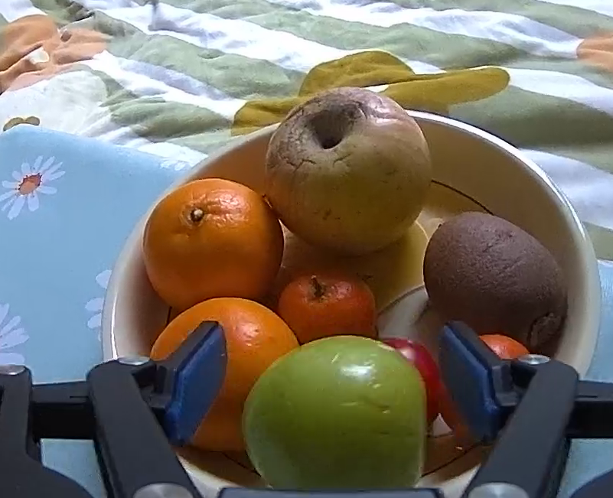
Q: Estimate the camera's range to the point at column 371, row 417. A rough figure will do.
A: 14 cm.
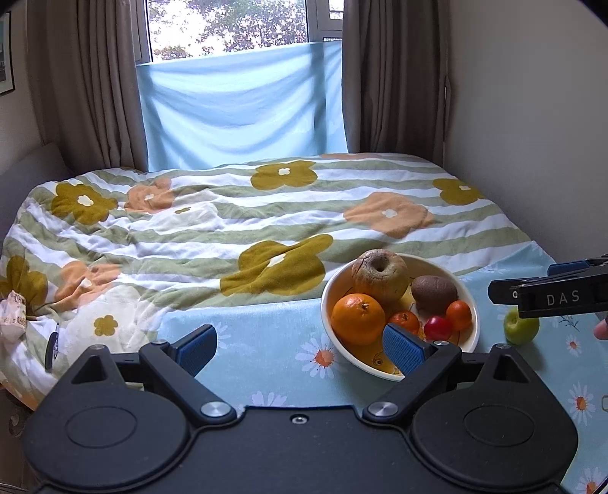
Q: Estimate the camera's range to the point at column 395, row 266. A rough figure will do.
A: 32 cm.
